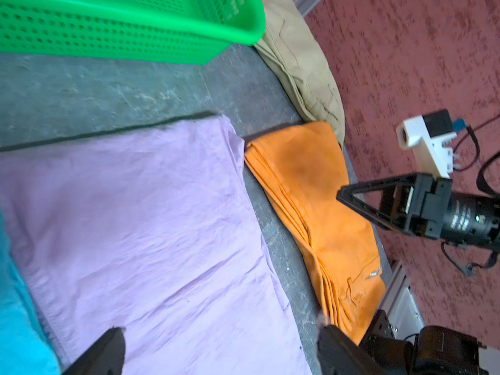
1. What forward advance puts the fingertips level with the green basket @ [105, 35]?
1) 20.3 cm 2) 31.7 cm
1
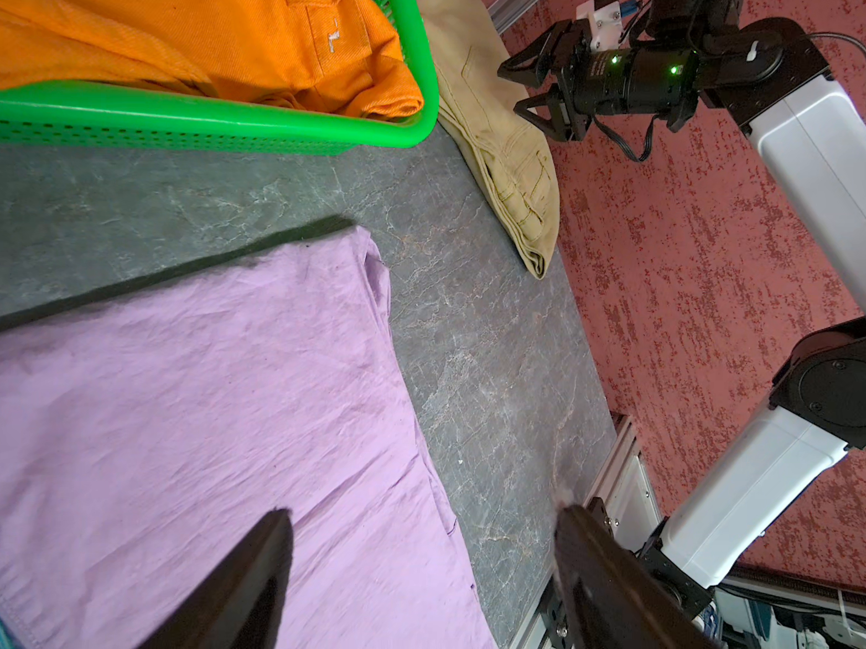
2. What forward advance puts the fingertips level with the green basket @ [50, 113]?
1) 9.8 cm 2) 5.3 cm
1
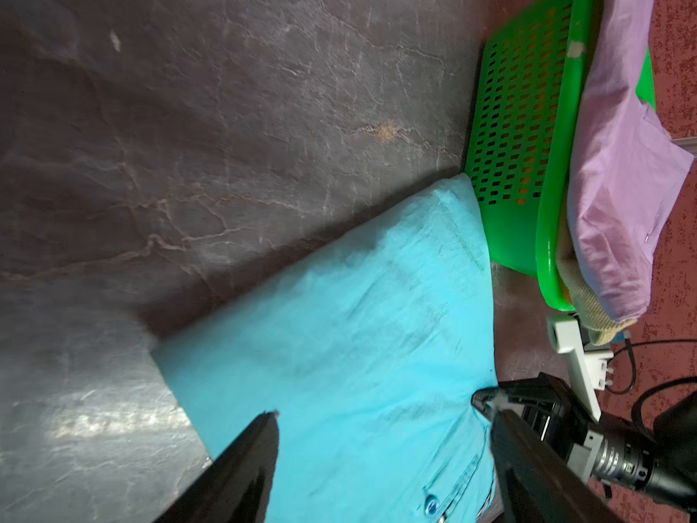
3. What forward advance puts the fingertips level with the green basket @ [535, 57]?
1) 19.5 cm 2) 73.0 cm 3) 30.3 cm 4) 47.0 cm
1
